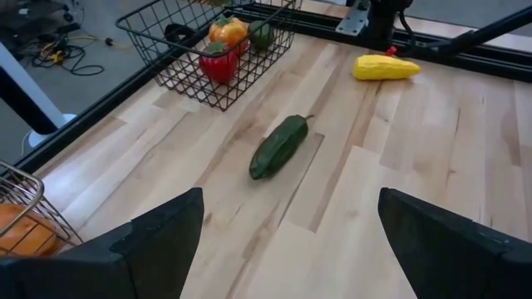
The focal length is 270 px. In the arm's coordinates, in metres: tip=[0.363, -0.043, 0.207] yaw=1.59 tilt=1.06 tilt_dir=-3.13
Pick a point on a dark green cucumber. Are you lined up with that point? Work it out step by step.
Dark green cucumber: at (278, 145)
Spot straight below the gripper: below the picture
Gap right in the picture ≈ 0.005 m
Gap up in the picture ≈ 0.192 m
Picture right, in the arm's axes = (cos(yaw), sin(yaw)) = (cos(1.59), sin(1.59)) = (-0.019, 1.000)
Picture up, in the arm's axes = (-sin(yaw), cos(yaw)) = (-1.000, -0.019)
Move = gap right × picture right + gap up × picture up = 0.005 × (-0.019, 1.000) + 0.192 × (-1.000, -0.019) = (-0.192, 0.001) m
Target = tip + move = (0.363, -0.043) + (-0.192, 0.001) = (0.171, -0.042) m
Distance to move = √((-0.192)² + 0.001²) = 0.192 m
Lined up (within 0.02 m)? 0.192 ≥ 0.02, so no
